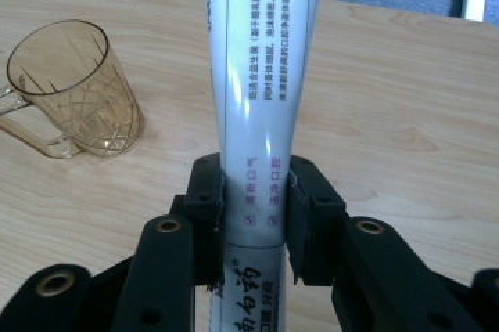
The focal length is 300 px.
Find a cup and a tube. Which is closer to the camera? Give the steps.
Cup: at (76, 90), depth ≈ 21.2 cm
Tube: at (261, 76), depth ≈ 8.1 cm
Depths: 8.1 < 21.2
Closer: tube
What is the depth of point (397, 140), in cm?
28.1
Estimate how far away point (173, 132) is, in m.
0.304
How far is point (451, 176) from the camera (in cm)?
26.0
